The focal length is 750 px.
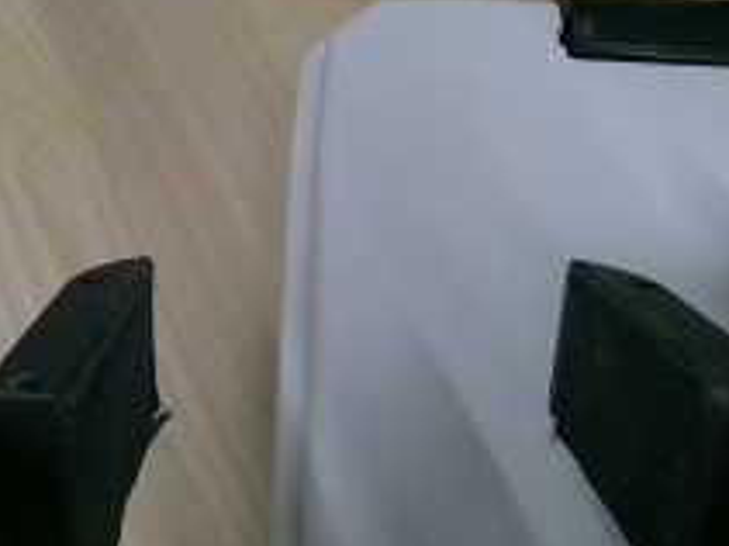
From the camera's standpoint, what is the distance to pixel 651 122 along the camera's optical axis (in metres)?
0.157

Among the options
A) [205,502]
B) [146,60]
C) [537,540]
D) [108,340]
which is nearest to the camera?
[108,340]

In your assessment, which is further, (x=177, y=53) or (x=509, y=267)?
(x=177, y=53)

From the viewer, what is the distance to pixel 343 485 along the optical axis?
0.122 meters

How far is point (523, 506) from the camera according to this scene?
0.409 feet

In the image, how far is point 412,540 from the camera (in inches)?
4.73

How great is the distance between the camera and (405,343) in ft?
0.436

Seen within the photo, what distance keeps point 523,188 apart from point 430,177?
0.018 m

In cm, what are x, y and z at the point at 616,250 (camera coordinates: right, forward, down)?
(4.6, 14.5, -0.4)

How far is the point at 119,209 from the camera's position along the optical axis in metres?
0.165

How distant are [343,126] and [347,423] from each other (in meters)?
0.059

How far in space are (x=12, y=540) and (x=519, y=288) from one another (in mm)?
97

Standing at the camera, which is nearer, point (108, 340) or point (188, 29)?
point (108, 340)

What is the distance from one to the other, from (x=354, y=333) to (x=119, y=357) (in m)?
0.056

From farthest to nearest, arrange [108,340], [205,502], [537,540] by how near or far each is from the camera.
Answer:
[205,502] → [537,540] → [108,340]

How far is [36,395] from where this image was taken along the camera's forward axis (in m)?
0.065

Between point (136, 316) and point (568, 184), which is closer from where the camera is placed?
point (136, 316)

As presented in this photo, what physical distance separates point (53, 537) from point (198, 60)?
140 millimetres

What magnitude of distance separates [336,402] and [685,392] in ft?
0.208

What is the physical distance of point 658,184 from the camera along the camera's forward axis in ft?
0.497

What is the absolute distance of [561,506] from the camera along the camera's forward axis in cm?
12.5

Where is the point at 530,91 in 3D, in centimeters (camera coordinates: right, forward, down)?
(3.3, 15.7, -3.7)

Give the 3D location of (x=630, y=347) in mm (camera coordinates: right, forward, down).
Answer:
(29, 86, 8)
